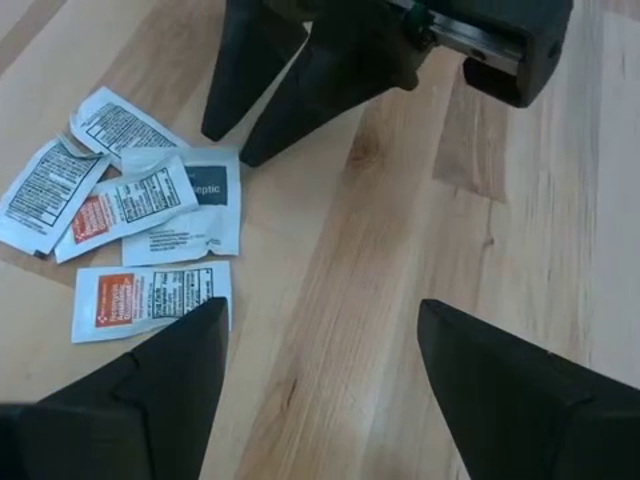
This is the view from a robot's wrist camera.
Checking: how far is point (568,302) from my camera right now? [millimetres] Approximately 210 millimetres.
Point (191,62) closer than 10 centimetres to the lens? No.
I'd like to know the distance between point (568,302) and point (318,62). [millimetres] Somewhere around 158 millimetres.
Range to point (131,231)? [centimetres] About 17.7 centimetres.
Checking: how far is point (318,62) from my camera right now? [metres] It's 0.173 metres away.
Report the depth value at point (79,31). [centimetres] Somewhere near 22.1 centimetres.
